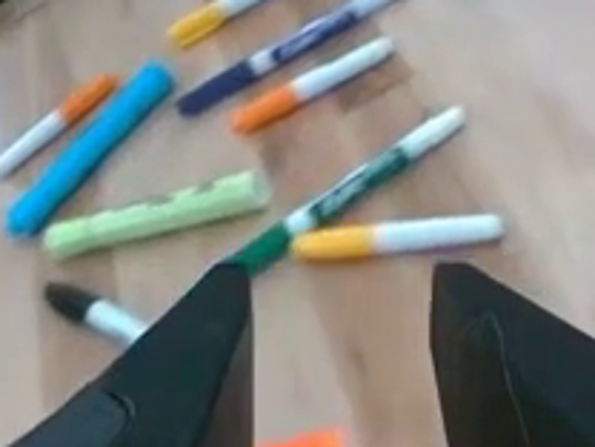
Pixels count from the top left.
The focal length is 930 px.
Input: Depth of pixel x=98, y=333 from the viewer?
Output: around 432mm
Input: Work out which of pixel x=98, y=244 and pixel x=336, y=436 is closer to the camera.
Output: pixel x=336, y=436
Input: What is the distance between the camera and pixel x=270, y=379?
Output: around 376mm
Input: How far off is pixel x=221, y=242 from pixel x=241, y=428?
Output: around 342mm
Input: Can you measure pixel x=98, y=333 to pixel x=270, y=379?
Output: around 99mm
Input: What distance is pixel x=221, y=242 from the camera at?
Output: around 429mm
